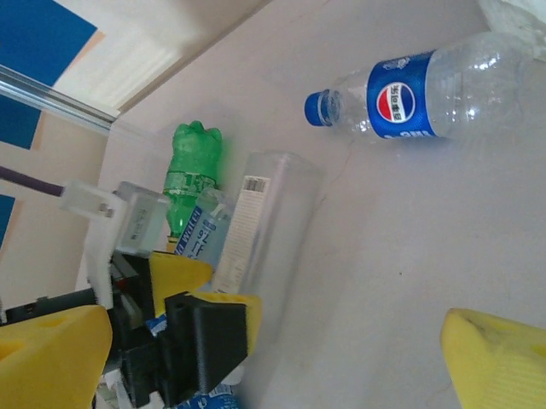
Reading this photo right to left, which comes first, the blue cap at (x=316, y=108) or the green bottle at (x=192, y=172)? The blue cap
Turn the picture a quarter turn counterclockwise: would the green bottle at (x=192, y=172) be below or above the blue cap at (x=316, y=108)? Below
If a second camera were placed far out along the first camera's view direction, facing back at it, which object would it see as more distant, the Pepsi bottle at (x=455, y=89) or the green bottle at (x=192, y=172)? The Pepsi bottle
In a sideways sweep starting at the far right edge of the camera view, does the gripper line up with the Pepsi bottle at (x=455, y=89) before or after its current spot? Before
